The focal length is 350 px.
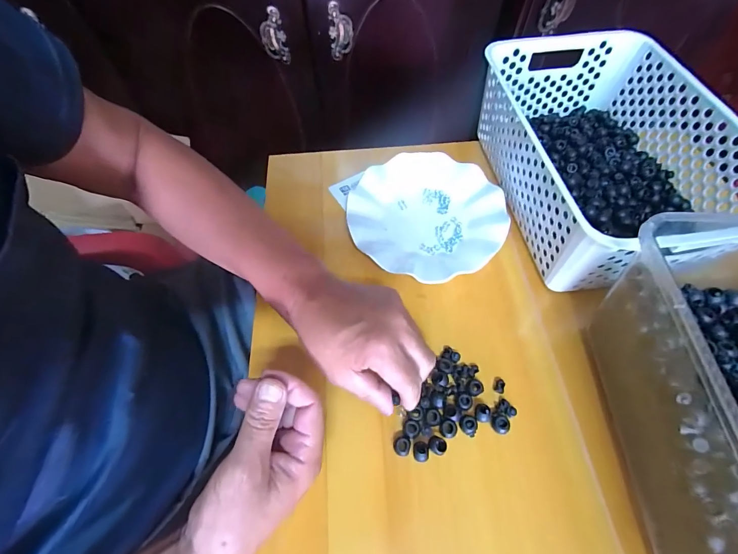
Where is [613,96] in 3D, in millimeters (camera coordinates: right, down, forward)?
(327, -242, 472)

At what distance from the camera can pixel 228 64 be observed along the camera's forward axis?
621mm

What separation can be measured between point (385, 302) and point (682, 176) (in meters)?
0.382

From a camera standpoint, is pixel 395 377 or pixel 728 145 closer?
pixel 395 377

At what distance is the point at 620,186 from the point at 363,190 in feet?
0.995

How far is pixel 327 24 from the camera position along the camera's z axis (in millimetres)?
593

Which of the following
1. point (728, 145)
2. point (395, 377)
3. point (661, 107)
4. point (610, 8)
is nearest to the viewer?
point (395, 377)

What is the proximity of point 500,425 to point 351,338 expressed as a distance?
0.157 meters

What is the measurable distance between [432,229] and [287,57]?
45.2 centimetres

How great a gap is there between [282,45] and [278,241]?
0.482 metres

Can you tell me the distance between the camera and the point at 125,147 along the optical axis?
0.970 ft

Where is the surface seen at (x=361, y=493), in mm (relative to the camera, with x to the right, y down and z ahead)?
(-7, 190, 310)

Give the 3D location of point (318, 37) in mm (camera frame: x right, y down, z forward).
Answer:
(-88, -418, 616)

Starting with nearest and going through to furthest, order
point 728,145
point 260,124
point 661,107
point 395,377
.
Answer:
1. point 395,377
2. point 728,145
3. point 661,107
4. point 260,124

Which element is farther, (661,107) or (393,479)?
(661,107)

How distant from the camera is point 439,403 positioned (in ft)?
1.041

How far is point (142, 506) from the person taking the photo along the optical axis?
0.948 feet

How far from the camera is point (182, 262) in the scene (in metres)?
0.492

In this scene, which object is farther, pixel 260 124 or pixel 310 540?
pixel 260 124

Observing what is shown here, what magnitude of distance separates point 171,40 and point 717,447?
81.6 centimetres

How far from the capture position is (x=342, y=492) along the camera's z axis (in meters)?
0.311

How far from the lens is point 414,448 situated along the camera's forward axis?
301 millimetres

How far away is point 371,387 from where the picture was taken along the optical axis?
0.955 feet
